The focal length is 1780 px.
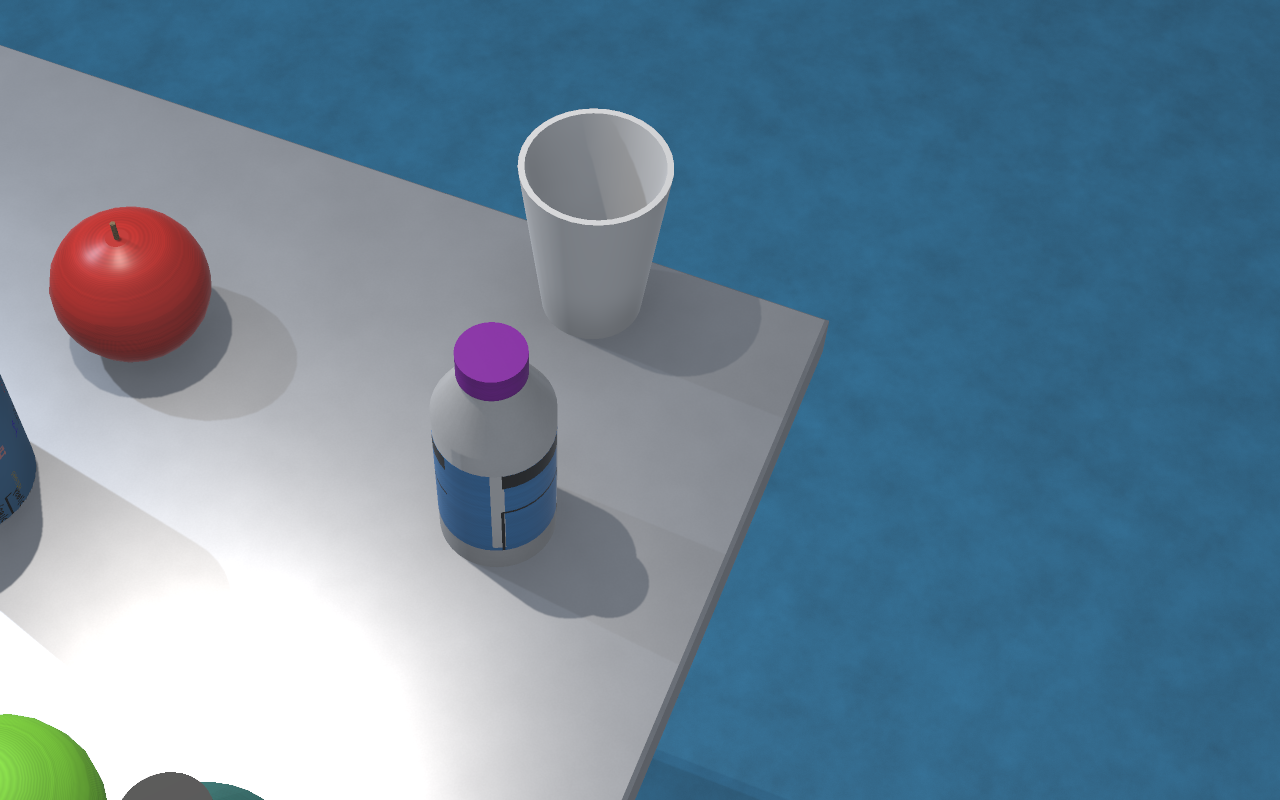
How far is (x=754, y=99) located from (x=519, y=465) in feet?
4.980

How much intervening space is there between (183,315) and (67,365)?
7.3cm

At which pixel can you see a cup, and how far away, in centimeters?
(594, 185), 86.1 centimeters

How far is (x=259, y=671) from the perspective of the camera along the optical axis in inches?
30.18

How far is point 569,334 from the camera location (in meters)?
0.876

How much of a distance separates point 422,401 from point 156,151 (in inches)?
8.47

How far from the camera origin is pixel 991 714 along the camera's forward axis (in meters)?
1.732

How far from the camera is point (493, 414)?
71.9 cm

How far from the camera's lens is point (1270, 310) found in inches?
80.09

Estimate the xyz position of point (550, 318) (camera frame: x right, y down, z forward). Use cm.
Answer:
(-4.4, -4.0, 87.8)

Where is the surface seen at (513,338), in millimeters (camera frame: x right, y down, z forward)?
(-51, -25, 716)

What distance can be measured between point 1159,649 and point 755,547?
1.360 feet

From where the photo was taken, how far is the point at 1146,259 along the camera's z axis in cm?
207.0

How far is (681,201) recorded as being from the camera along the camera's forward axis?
2090 millimetres

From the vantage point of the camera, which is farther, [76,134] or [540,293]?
[76,134]

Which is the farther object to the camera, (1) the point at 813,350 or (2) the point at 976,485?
(2) the point at 976,485

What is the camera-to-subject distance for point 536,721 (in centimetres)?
75.9
